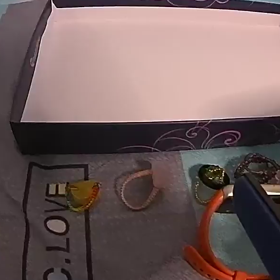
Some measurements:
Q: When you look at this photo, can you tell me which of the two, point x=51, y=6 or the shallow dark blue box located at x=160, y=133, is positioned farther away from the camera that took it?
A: point x=51, y=6
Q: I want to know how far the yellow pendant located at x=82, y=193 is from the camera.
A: 167 millimeters
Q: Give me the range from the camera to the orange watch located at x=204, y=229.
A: 152 millimeters
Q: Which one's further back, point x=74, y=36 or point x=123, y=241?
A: point x=74, y=36
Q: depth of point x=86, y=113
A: 217 millimeters
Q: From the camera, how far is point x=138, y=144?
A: 190 millimeters
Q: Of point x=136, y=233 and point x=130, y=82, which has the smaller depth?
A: point x=136, y=233
